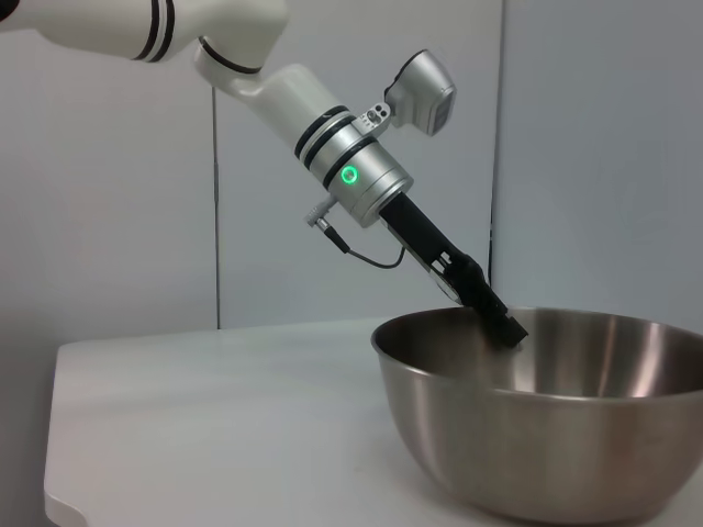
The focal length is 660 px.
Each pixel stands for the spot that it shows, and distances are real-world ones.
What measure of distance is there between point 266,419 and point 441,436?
19.5cm

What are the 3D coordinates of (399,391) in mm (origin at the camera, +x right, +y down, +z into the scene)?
(25, 79, 418)

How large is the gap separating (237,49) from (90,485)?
0.330 m

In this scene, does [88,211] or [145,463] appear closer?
[145,463]

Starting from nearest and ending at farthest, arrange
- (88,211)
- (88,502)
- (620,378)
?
1. (88,502)
2. (620,378)
3. (88,211)

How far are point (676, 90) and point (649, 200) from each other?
0.115 m

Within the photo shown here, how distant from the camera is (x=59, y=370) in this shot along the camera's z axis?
0.672 m

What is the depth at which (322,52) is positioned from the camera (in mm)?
841

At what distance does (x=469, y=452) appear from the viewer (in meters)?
0.383

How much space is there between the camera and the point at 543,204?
87.9 cm

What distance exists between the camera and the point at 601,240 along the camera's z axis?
0.788 m

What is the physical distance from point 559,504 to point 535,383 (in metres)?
0.162

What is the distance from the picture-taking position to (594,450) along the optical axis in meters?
0.353

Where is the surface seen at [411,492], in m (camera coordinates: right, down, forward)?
(0.033, 0.145, 0.427)

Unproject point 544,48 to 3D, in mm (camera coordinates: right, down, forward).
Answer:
(237, -277, 857)

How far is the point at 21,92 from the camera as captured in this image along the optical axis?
721mm

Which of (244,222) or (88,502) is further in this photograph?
(244,222)

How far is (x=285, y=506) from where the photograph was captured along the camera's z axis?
0.403 m

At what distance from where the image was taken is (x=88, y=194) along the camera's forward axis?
0.762 m

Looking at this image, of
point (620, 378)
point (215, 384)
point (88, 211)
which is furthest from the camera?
point (88, 211)

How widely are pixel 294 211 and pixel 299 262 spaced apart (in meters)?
0.068

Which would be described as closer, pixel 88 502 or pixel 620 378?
pixel 88 502

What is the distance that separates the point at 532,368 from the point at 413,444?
0.496 feet
